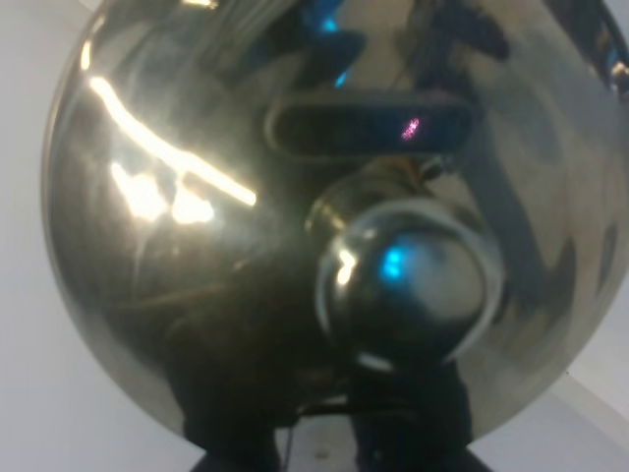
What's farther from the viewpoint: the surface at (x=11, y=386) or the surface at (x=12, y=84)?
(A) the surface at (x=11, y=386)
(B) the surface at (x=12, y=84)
(B)
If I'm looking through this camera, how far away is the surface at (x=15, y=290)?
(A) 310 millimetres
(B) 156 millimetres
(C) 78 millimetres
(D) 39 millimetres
(A)
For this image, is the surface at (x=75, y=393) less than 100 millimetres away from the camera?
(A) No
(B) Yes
(A)
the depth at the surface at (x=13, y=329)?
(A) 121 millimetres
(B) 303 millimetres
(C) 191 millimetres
(B)
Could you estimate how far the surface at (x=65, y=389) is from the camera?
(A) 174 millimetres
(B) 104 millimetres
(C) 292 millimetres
(C)
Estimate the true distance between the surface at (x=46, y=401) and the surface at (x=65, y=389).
10 millimetres.
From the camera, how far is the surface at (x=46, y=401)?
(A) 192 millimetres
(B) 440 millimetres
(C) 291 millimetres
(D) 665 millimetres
(C)
